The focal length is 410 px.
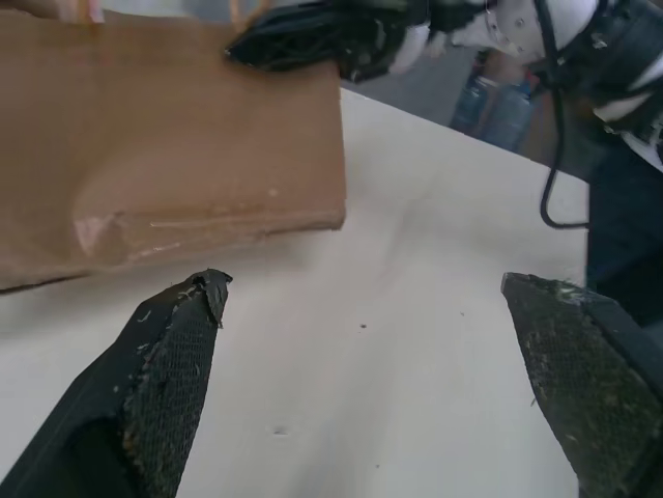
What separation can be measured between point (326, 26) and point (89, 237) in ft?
0.524

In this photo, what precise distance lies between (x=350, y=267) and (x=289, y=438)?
14.2 centimetres

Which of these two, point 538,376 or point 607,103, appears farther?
point 607,103

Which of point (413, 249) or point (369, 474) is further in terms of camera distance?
point (413, 249)

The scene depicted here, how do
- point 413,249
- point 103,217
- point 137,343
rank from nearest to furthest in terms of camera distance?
point 137,343
point 103,217
point 413,249

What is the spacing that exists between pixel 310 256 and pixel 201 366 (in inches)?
9.28

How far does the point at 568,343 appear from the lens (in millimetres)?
75

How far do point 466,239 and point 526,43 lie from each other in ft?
0.567

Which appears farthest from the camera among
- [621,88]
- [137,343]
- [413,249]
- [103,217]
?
[413,249]

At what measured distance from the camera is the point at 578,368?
7.2 cm

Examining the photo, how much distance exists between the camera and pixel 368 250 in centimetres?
33.9

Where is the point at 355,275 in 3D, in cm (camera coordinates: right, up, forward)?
(1.8, -1.7, 31.4)

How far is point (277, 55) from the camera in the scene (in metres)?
0.216

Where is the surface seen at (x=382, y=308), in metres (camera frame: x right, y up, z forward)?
(0.036, -0.040, 0.295)

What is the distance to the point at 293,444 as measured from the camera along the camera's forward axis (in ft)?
0.691

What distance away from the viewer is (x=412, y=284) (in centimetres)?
32.0

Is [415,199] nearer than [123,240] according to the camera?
No

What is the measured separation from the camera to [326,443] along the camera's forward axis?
215 millimetres

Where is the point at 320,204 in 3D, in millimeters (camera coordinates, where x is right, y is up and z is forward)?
(-7, 28, 237)

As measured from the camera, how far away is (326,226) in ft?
0.816

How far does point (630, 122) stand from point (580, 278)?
0.509 ft

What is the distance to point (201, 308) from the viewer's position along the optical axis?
0.283ft
